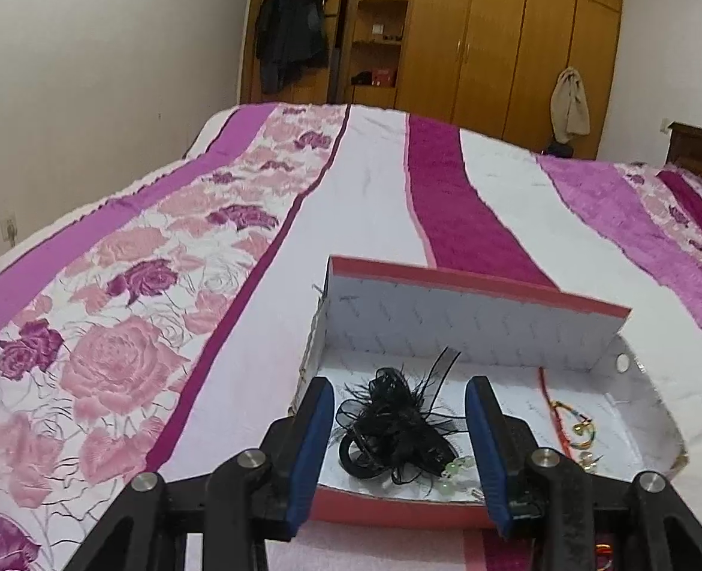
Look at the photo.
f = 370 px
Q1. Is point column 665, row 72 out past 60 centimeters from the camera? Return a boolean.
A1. True

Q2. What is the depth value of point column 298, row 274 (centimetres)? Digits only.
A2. 41.0

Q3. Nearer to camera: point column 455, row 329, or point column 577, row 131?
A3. point column 455, row 329

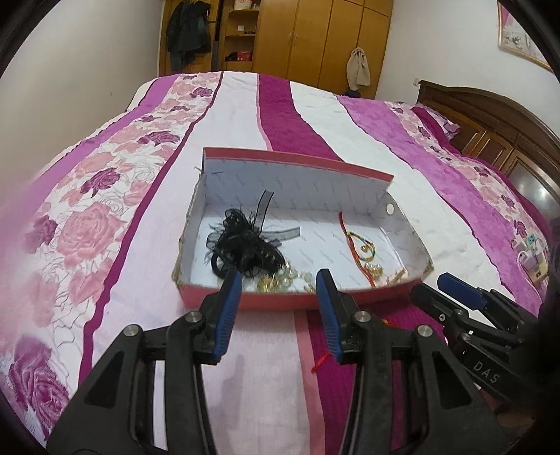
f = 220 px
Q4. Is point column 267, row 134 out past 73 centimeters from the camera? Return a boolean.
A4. False

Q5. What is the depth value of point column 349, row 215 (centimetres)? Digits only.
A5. 32.5

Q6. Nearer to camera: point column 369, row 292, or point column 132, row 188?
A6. point column 369, row 292

